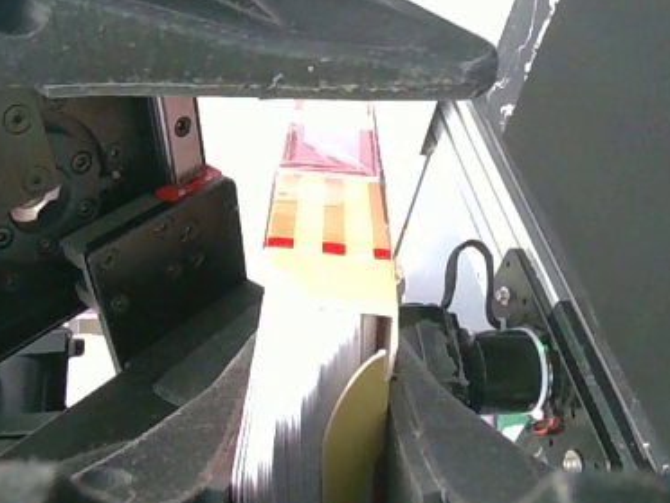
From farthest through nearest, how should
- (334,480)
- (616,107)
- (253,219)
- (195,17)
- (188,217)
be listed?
(253,219) → (616,107) → (188,217) → (195,17) → (334,480)

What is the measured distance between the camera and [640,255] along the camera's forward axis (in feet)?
1.40

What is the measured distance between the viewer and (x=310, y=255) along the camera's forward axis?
0.11m

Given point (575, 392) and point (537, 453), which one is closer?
point (575, 392)

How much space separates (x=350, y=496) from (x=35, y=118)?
107 mm

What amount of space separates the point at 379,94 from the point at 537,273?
0.45m

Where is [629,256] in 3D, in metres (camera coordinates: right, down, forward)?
(0.183, 0.003, 0.436)

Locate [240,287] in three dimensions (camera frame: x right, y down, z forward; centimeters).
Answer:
(-3.0, 1.1, 22.5)

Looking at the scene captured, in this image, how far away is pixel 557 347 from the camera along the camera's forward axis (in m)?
0.50

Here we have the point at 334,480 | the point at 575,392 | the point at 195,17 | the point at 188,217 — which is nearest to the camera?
the point at 334,480

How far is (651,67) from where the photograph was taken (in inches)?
16.31

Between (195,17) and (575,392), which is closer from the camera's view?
(195,17)

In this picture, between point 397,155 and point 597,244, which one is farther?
point 397,155

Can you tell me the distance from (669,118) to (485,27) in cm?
27.4

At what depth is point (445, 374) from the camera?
46.6 centimetres

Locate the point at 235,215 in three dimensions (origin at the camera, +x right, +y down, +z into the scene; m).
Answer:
(-0.030, -0.011, 0.210)

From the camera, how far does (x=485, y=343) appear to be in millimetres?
507

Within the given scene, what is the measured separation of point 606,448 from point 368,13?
403mm

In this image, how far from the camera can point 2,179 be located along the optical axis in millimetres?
151

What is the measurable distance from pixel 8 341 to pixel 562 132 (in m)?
0.42

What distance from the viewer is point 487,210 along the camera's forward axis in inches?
24.81

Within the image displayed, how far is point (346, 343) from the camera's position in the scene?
0.316 ft

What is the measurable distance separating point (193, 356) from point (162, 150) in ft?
0.19
